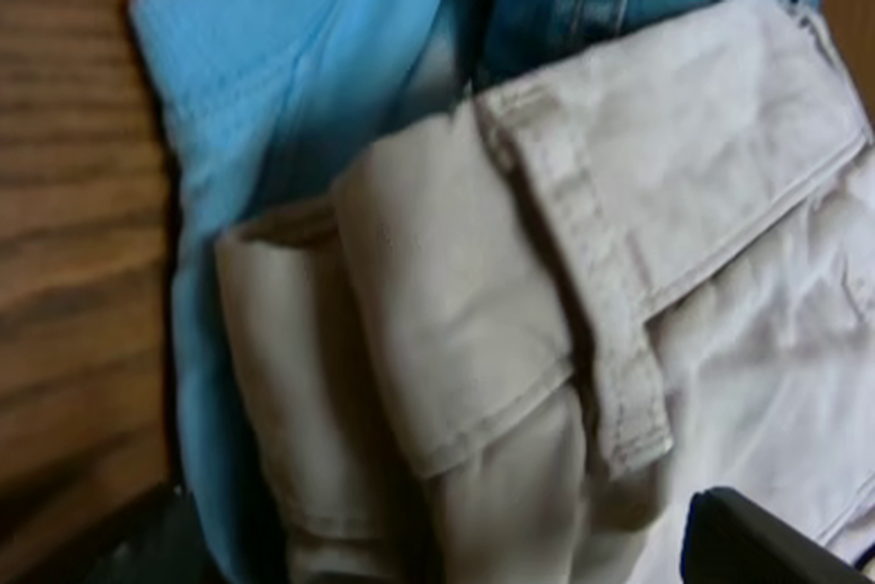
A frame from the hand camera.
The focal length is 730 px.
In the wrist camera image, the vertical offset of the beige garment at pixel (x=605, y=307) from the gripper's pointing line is 1.0 inches up.
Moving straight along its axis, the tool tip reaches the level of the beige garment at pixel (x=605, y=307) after 0.5 inches.
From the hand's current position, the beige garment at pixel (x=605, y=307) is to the right.
